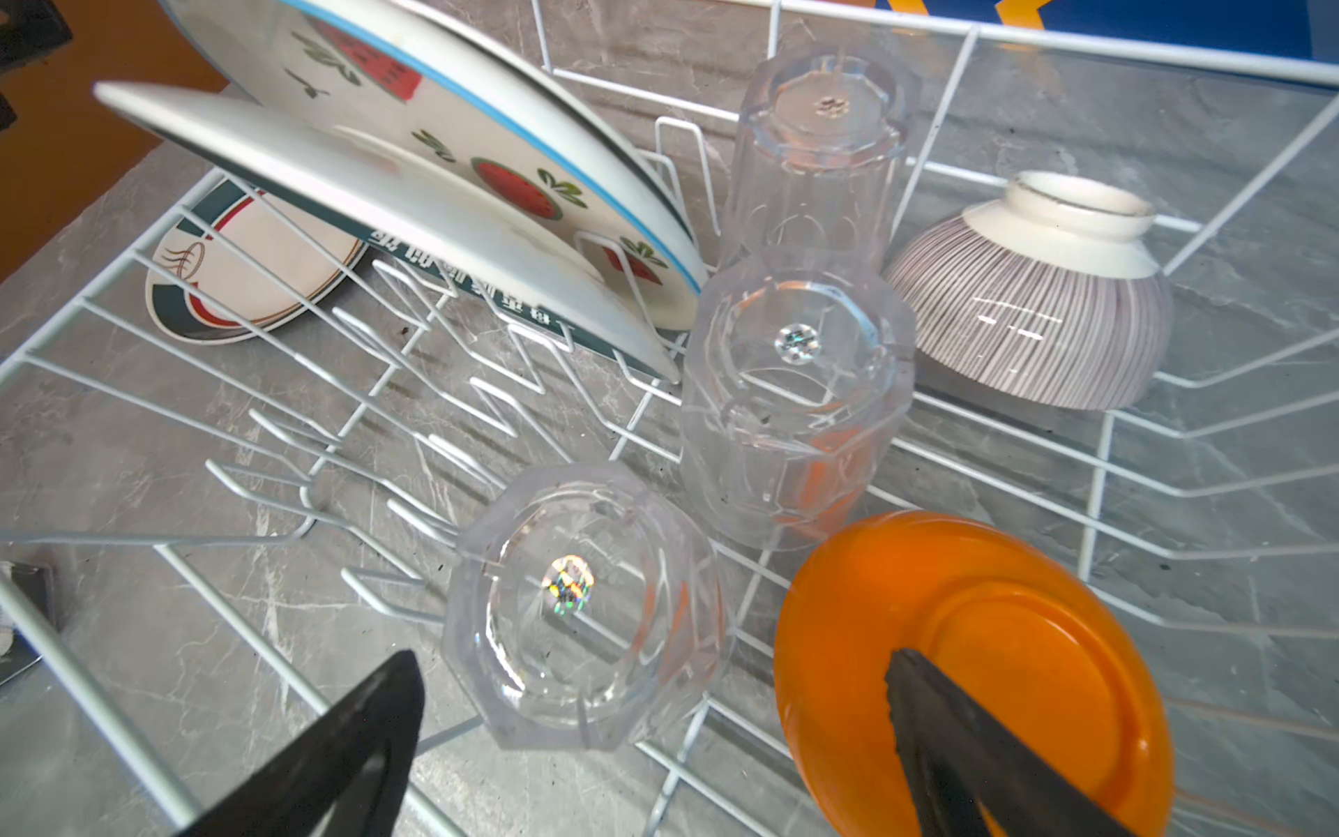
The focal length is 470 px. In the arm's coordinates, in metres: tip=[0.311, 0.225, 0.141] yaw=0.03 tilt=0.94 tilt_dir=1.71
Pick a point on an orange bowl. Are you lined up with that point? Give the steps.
Orange bowl: pixel (927, 582)
Going straight down, the gripper lands at: (660, 670)
Error right in the image ≈ 0.079 m
Error up in the image ≈ 0.021 m
Image right, in the arm's axes = (cos(yaw), sin(yaw)) = (cos(0.03), sin(0.03)) = (1.000, 0.030)
Image up, in the arm's axes = (-sin(yaw), cos(yaw)) = (-0.030, 1.000)
Move = error right × image right + error up × image up = 0.079 × (1.000, 0.030) + 0.021 × (-0.030, 1.000) = (0.078, 0.023) m
Goal = tip + move = (0.311, 0.225) + (0.078, 0.023) = (0.389, 0.248) m
Length of the move = √(0.078² + 0.023²) = 0.081 m
Lined up (within 0.02 m)? 0.081 ≥ 0.02, so no
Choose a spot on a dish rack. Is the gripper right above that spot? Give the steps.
Dish rack: pixel (471, 388)
Going straight down, the gripper lands at: (660, 670)
Error right in the image ≈ -0.127 m
Error up in the image ≈ 0.141 m
Image right, in the arm's axes = (cos(yaw), sin(yaw)) = (cos(0.03), sin(0.03)) = (1.000, 0.030)
Image up, in the arm's axes = (-sin(yaw), cos(yaw)) = (-0.030, 1.000)
Move = error right × image right + error up × image up = -0.127 × (1.000, 0.030) + 0.141 × (-0.030, 1.000) = (-0.131, 0.137) m
Goal = tip + move = (0.311, 0.225) + (-0.131, 0.137) = (0.180, 0.362) m
Length of the move = √((-0.131)² + 0.137²) = 0.190 m
Lined up (within 0.02 m)? 0.190 ≥ 0.02, so no
